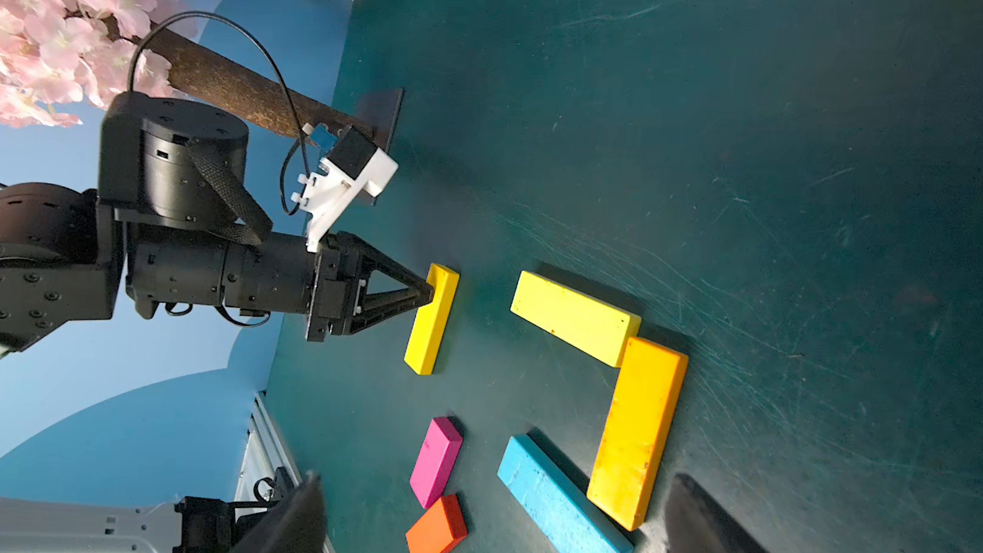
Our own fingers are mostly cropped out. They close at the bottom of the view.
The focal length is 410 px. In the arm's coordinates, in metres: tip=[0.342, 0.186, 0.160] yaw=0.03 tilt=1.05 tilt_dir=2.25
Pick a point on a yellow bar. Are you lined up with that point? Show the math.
Yellow bar: pixel (653, 368)
Where the gripper would land, going straight down: (718, 469)
Error right in the picture ≈ -0.020 m
Error up in the picture ≈ 0.044 m
Picture right, in the arm's axes = (cos(yaw), sin(yaw)) = (cos(0.03), sin(0.03)) = (1.000, 0.030)
Picture up, in the arm's axes = (-sin(yaw), cos(yaw)) = (-0.030, 1.000)
Move = error right × picture right + error up × picture up = -0.020 × (1.000, 0.030) + 0.044 × (-0.030, 1.000) = (-0.021, 0.043) m
New position = tip + move = (0.342, 0.186) + (-0.021, 0.043) = (0.321, 0.229) m
Distance to move = √((-0.021)² + 0.043²) = 0.048 m
Lined up (within 0.02 m)? 0.048 ≥ 0.02, so no
